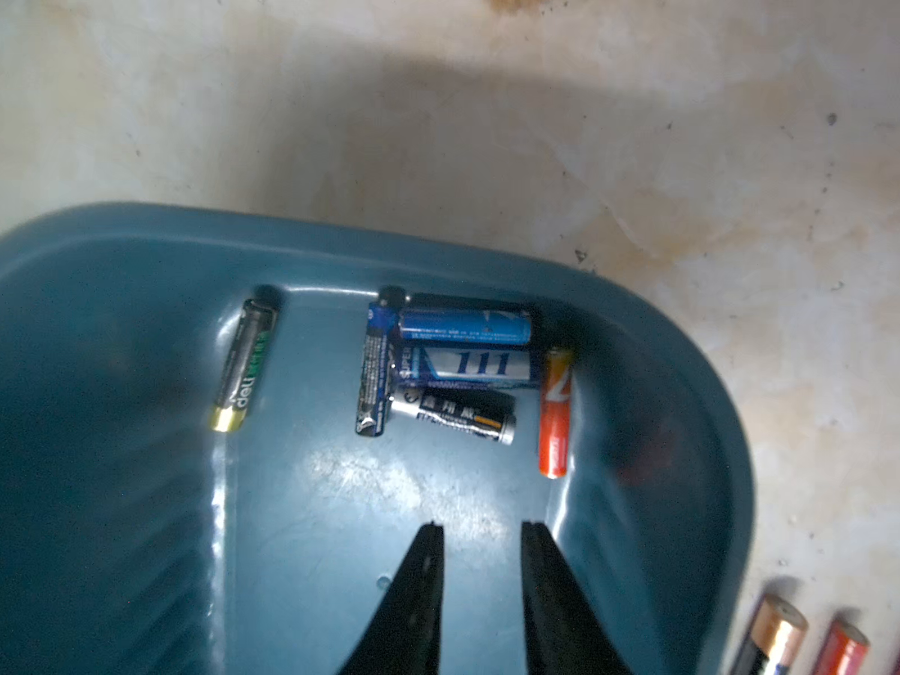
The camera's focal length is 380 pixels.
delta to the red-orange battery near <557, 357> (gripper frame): Right 2.5 cm, up 2.5 cm, forward 4.6 cm
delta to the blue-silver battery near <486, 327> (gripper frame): Right 0.2 cm, up 3.5 cm, forward 4.8 cm
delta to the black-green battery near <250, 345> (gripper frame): Left 7.5 cm, up 2.9 cm, forward 4.6 cm
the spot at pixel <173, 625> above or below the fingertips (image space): Below
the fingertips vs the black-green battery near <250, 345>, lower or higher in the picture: Lower
